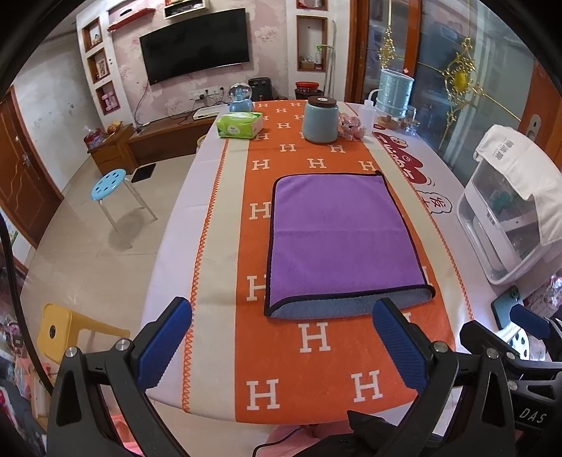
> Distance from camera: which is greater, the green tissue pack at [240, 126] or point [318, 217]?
The more distant is the green tissue pack at [240, 126].
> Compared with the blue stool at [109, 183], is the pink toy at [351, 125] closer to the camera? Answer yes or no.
yes
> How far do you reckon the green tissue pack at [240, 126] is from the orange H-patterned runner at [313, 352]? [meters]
It comes to 0.655 m.
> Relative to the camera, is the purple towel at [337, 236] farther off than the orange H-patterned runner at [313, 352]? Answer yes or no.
yes
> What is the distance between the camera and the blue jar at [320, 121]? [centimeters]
Roughly 56.7 cm from the viewpoint.
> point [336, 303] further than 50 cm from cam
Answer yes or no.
no
